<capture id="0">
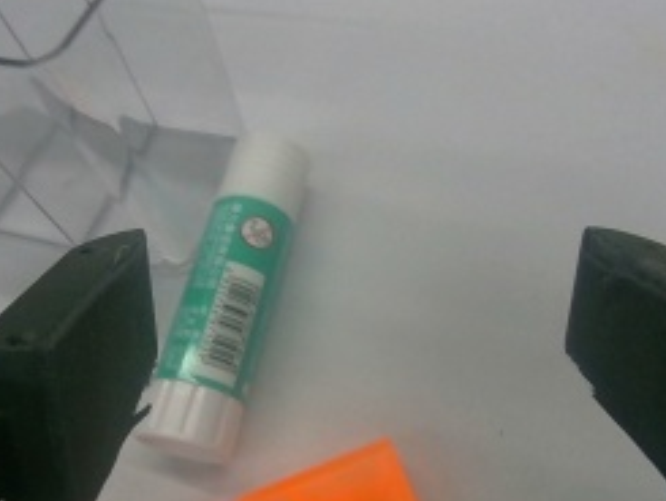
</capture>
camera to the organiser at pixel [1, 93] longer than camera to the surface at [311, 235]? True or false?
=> false
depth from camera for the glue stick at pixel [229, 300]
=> 15.5 cm
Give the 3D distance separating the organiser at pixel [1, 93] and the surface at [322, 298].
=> 9.9 cm
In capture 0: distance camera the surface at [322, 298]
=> 17.9 cm
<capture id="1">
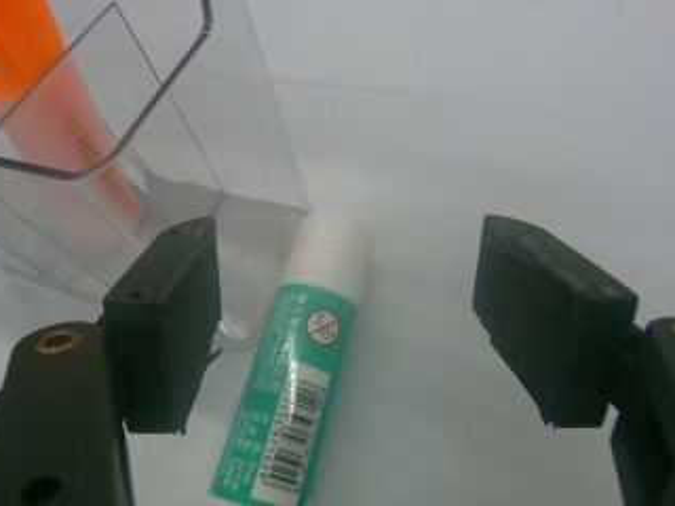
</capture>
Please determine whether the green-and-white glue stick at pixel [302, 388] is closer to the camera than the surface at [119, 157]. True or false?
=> false
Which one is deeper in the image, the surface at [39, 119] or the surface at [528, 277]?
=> the surface at [39, 119]
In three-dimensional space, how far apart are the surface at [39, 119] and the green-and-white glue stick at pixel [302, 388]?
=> 9.1 cm
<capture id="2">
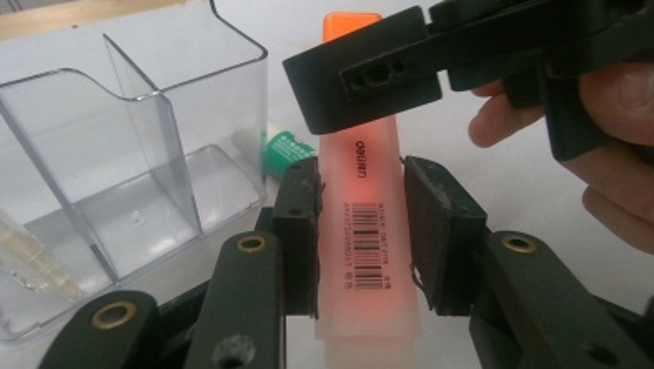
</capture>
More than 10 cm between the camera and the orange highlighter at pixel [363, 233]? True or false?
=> false
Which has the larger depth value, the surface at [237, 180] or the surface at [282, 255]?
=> the surface at [237, 180]
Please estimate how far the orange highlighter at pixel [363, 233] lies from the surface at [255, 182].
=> 11.3 cm
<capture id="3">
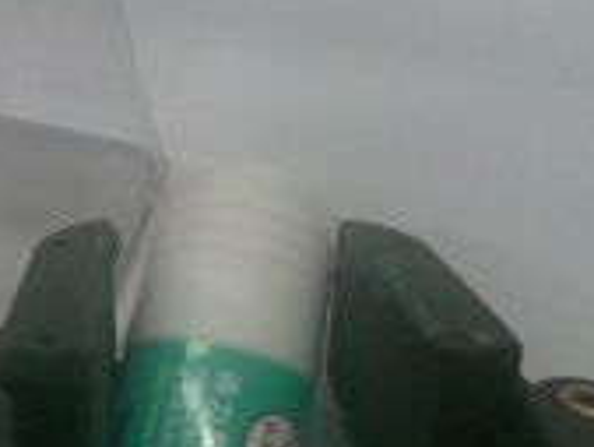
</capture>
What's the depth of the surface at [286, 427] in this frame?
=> 8.2 cm
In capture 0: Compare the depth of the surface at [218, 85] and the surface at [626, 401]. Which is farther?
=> the surface at [218, 85]
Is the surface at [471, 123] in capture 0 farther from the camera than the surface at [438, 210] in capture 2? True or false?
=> true
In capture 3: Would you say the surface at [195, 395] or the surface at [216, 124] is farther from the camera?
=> the surface at [216, 124]
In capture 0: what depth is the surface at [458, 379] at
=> 16.0 cm
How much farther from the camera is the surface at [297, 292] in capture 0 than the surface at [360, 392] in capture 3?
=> 9.2 cm
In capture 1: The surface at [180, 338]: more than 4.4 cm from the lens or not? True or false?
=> true
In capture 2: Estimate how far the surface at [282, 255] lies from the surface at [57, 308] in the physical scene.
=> 13.2 cm
